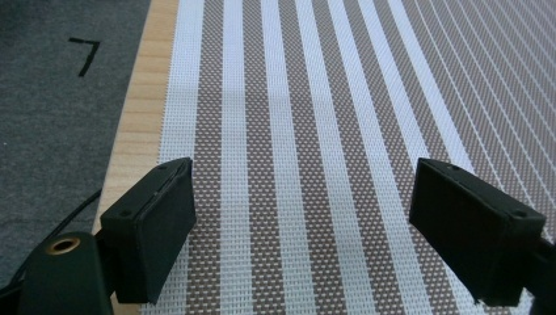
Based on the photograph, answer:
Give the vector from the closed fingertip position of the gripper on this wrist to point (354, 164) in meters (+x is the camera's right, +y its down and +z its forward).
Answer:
(0.026, -0.004, 0.018)

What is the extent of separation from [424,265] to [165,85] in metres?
0.14

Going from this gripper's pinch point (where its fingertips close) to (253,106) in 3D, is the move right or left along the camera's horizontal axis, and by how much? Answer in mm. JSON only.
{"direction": "left", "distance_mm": 21}

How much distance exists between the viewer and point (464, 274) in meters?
0.07

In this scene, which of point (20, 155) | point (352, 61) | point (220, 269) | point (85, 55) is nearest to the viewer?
point (220, 269)

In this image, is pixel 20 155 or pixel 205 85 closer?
pixel 205 85

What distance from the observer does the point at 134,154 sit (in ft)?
0.39

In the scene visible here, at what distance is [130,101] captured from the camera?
0.424 ft

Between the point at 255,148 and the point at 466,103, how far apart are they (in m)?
0.13

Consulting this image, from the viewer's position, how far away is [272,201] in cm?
11.7

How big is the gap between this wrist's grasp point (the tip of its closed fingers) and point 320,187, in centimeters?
1.4

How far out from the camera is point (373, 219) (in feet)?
0.39

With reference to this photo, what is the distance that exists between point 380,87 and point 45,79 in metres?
1.05

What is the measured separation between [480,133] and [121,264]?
0.18 meters

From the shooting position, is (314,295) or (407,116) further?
(407,116)

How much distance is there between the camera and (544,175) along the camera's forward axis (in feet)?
0.48

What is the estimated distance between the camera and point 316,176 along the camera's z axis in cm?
12.6

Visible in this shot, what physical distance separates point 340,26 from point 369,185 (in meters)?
0.11

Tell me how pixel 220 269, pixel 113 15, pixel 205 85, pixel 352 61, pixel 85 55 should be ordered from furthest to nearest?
pixel 113 15 → pixel 85 55 → pixel 352 61 → pixel 205 85 → pixel 220 269

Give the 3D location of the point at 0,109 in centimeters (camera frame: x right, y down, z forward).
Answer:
(-76.9, -13.3, 78.4)

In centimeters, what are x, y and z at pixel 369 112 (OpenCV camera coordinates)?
(4.7, -2.4, 14.8)

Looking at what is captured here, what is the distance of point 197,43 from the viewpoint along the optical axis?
15.1 cm

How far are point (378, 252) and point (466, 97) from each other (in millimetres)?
114

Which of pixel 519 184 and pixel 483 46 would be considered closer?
pixel 519 184

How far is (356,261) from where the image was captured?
0.11 m

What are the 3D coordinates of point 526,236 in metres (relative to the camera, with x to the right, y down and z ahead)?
(0.054, 0.017, 0.062)

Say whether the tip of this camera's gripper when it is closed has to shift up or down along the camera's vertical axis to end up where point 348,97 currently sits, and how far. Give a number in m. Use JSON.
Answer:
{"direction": "up", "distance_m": 0.039}
